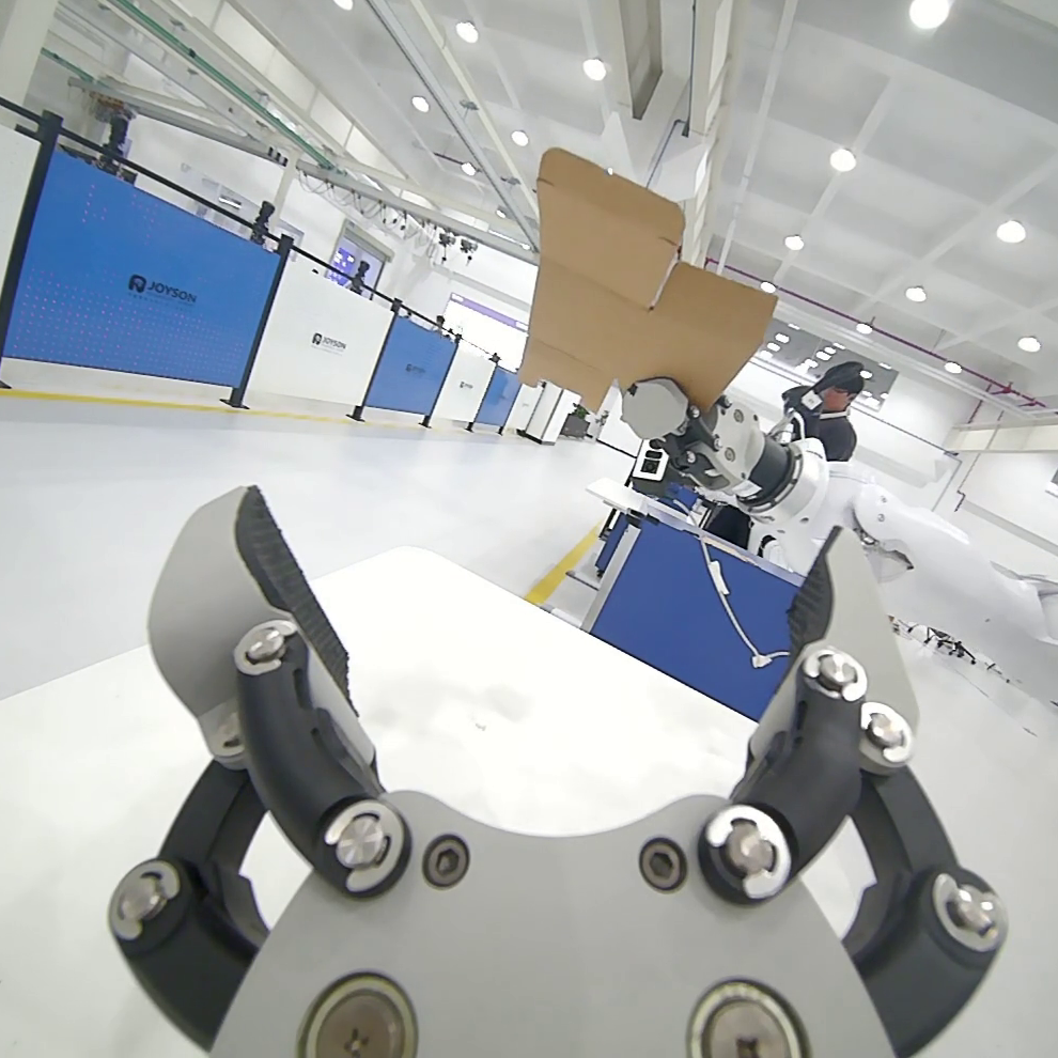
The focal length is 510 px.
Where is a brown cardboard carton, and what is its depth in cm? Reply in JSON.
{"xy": [619, 311], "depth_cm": 34.1}
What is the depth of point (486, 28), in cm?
457.7
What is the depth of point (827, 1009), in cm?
4.7
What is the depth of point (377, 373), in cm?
441.6
